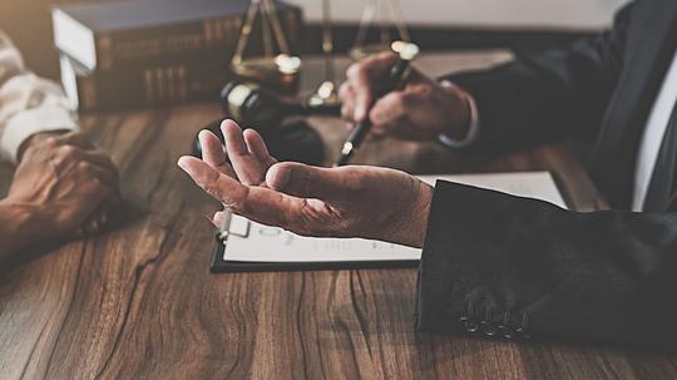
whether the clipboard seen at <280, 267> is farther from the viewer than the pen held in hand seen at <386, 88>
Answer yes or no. No
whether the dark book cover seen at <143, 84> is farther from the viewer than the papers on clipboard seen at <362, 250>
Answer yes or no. Yes
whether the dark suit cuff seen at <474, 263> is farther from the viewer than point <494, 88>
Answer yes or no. No
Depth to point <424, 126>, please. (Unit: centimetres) Approx. 159 centimetres
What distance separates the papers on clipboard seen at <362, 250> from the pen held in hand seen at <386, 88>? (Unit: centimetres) Approx. 30 centimetres
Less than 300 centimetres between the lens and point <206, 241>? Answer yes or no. Yes
